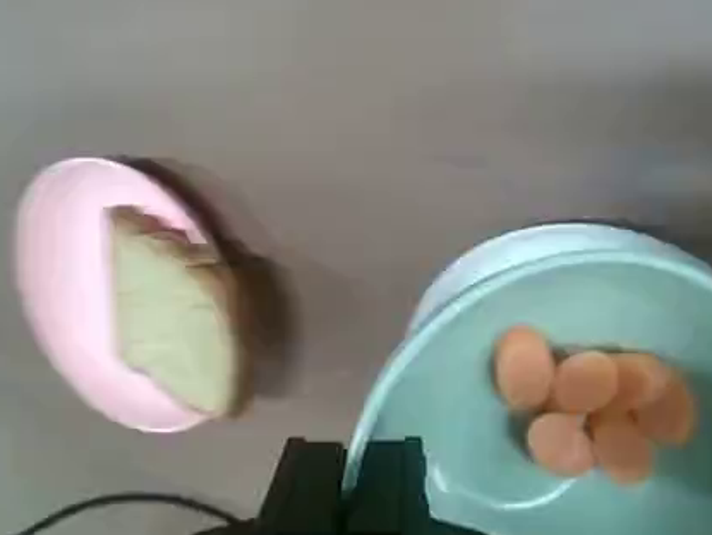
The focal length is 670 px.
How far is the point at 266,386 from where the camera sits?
1.487 feet

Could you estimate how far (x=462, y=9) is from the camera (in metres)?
0.31

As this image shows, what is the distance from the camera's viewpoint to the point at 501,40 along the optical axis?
0.31m

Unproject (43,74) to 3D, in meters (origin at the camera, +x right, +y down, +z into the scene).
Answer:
(-0.216, -0.134, 0.472)

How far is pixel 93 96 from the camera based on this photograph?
0.45 meters

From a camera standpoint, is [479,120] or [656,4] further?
[479,120]

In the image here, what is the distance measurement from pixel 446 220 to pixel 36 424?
0.46m

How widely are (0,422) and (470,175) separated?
53.9 centimetres

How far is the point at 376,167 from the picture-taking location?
0.36 m

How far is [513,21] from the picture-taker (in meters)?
0.30

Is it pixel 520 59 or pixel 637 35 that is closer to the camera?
pixel 637 35

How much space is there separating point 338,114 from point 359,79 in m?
0.02

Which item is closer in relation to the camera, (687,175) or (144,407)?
(687,175)

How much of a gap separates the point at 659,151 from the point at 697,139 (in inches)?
0.63

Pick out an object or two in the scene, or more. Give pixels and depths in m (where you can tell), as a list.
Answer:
- pale green bowl (615, 534)
- pink plate (57, 276): 0.509 m

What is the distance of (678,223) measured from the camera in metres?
0.29

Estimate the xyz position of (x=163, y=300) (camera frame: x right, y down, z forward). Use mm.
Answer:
(-116, 20, 411)

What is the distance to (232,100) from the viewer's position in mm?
397
